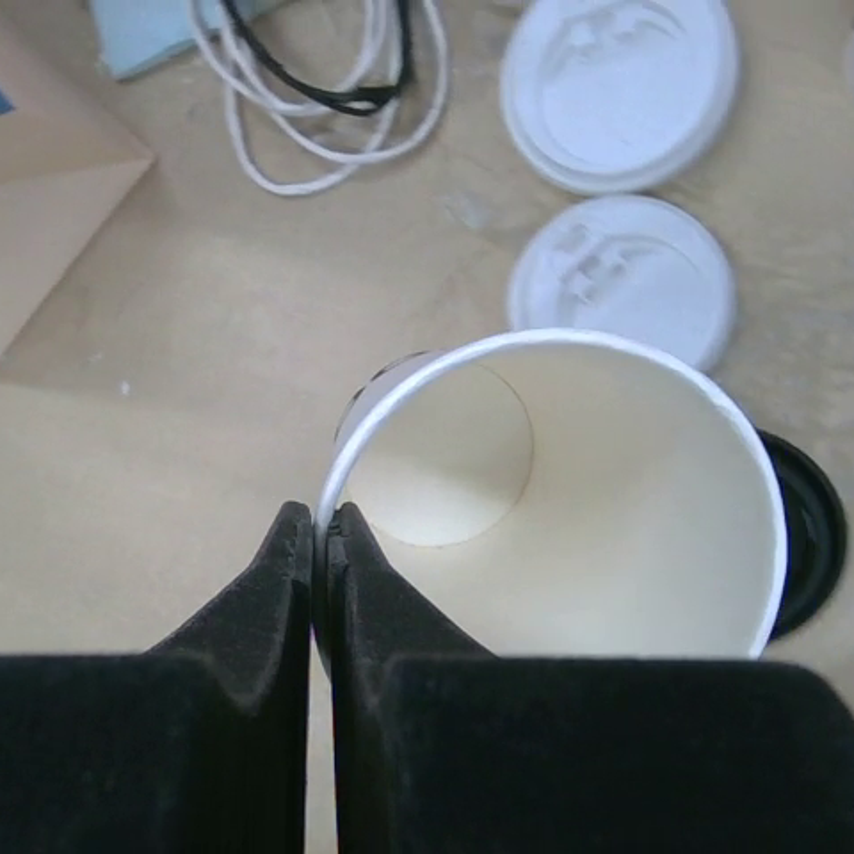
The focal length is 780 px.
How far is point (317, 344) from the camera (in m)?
0.360
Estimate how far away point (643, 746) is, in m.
0.031
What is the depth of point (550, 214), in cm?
33.5
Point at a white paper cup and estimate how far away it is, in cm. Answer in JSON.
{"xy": [552, 472], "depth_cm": 19.8}
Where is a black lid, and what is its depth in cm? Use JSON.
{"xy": [815, 507], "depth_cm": 28.0}
